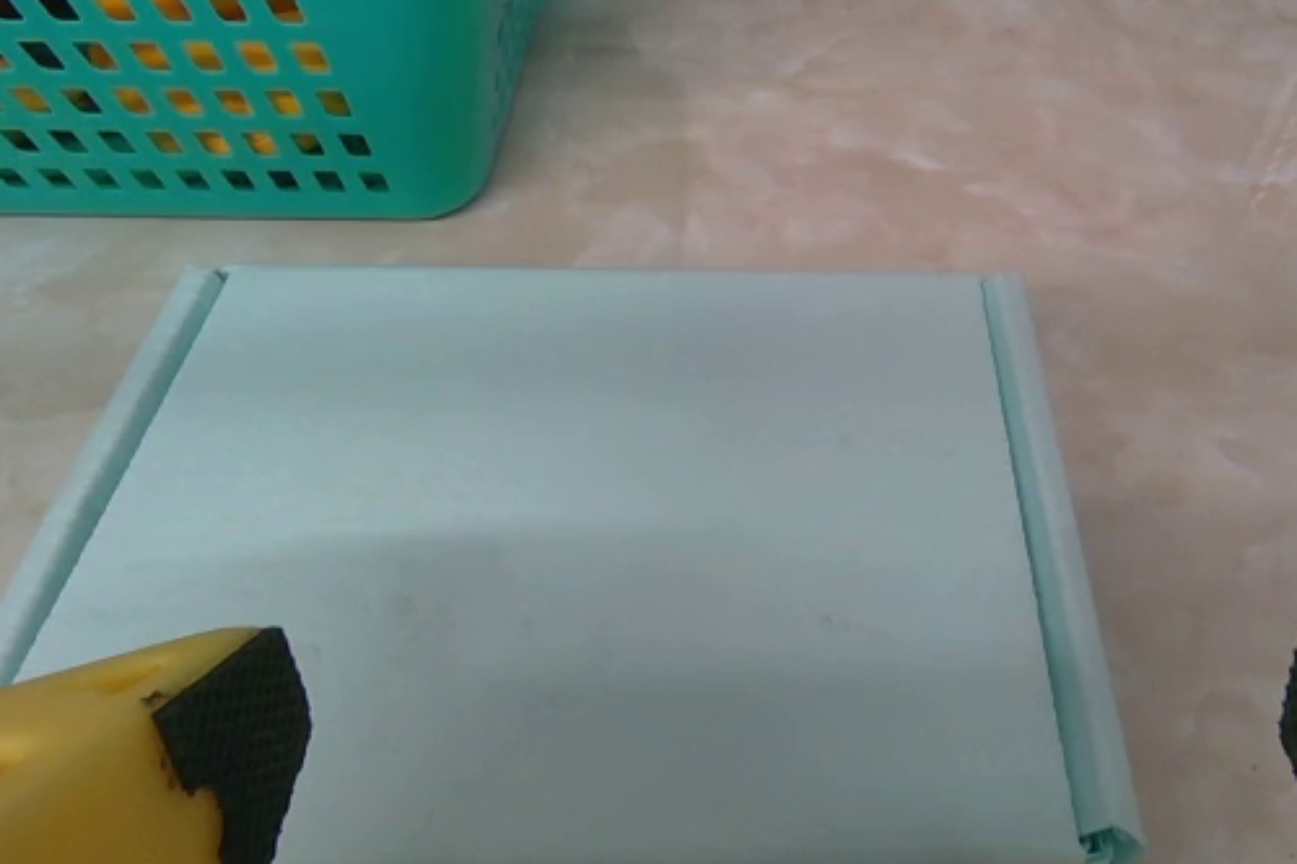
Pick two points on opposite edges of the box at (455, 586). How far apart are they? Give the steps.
True size ≈ 15.4 cm
Endpoints: (11, 586), (1085, 586)
Size in pixels = 1085 − 11 = 1074 px
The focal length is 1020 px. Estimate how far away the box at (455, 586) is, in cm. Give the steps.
Depth = focal length × true size / size in pixels = 1020 × 15.4 / 1074 = 14.6 cm
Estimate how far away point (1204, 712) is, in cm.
17.7
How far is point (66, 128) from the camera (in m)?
0.22
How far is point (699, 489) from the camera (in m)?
0.16
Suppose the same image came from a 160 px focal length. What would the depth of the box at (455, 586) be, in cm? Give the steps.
Depth = focal length × true size / size in pixels = 160 × 15.4 / 1074 = 2.3 cm
